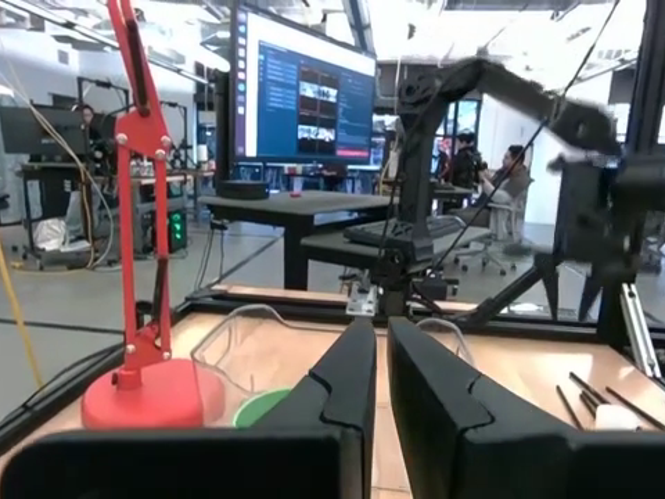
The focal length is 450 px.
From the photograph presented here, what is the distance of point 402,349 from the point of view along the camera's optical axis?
89 mm

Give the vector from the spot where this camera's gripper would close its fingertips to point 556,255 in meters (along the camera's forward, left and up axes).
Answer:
(0.464, -0.277, 0.012)

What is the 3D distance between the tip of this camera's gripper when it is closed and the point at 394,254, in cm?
66.0

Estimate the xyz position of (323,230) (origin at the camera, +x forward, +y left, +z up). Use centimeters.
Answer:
(131.5, 2.6, 5.4)

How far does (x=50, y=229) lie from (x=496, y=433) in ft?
16.531

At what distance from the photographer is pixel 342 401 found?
0.214ft

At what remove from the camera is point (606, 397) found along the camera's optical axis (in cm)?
56.1

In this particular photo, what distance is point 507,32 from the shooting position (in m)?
4.868

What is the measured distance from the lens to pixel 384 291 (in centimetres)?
78.9

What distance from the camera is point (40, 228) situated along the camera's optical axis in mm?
4286

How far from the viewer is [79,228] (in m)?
4.469

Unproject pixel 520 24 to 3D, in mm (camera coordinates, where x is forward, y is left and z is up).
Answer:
(4819, -2027, 2433)

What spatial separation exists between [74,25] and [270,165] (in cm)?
479.5

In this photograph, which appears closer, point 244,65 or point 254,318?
point 254,318

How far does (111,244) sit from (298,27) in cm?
370.2

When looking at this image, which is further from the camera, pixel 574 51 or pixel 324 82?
pixel 574 51

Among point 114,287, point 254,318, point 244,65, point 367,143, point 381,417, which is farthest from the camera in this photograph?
point 114,287

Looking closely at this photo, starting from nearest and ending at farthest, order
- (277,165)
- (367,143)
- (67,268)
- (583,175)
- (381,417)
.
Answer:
(381,417), (583,175), (277,165), (367,143), (67,268)

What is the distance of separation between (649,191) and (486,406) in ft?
1.893

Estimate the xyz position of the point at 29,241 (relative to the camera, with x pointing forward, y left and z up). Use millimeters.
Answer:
(4248, 2876, 72)

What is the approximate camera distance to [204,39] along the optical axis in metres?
5.219

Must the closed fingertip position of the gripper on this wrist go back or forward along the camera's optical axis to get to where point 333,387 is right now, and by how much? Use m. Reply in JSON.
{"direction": "back", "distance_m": 0.040}

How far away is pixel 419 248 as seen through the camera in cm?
74.3

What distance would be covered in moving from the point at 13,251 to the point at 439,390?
5.415 metres

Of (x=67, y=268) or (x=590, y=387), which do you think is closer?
(x=590, y=387)

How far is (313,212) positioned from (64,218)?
4.020 m

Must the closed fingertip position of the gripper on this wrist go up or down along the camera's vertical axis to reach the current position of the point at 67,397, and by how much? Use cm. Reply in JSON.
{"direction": "down", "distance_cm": 14.3}
